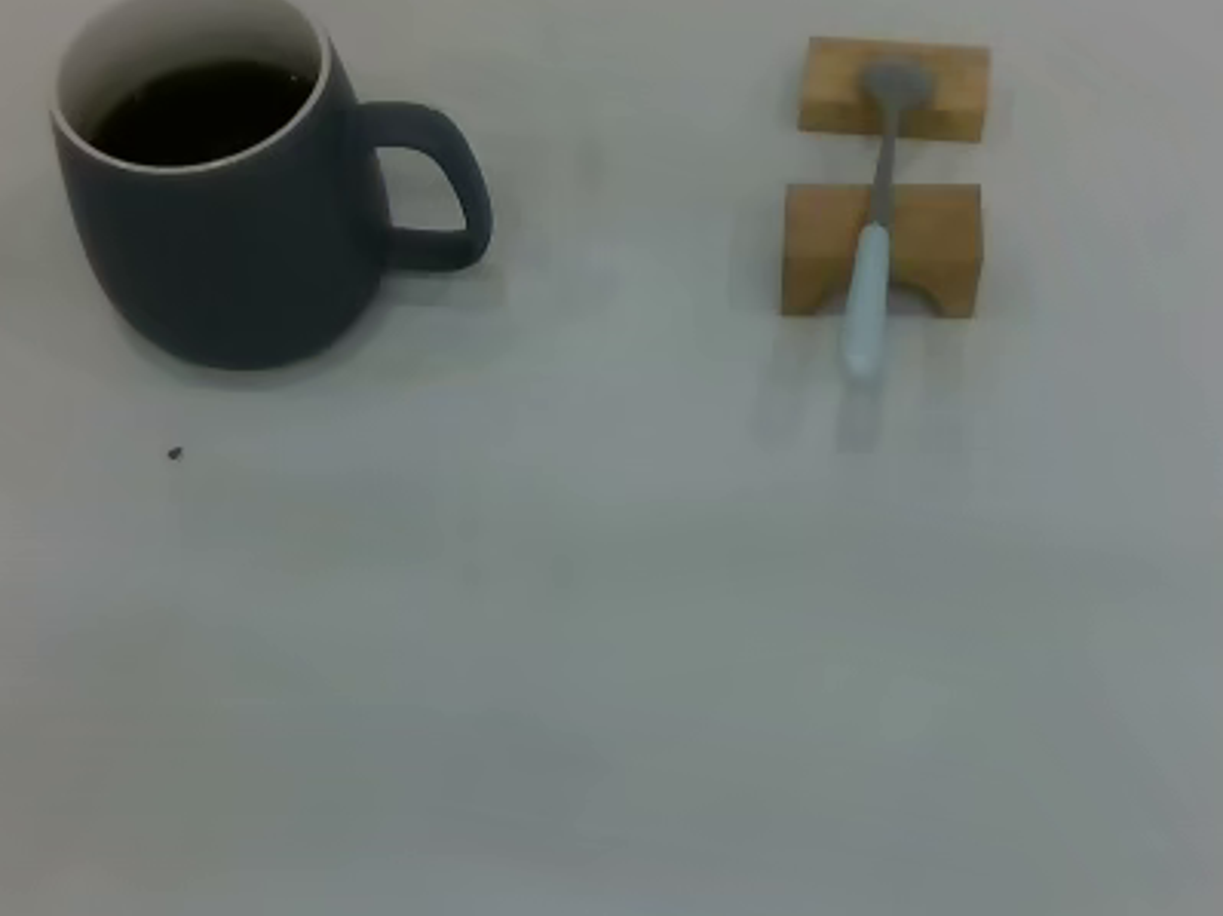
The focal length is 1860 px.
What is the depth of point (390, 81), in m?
0.641
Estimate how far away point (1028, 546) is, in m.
0.542
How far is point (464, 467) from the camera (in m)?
0.562
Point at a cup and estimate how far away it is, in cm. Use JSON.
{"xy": [228, 237], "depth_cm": 53.1}
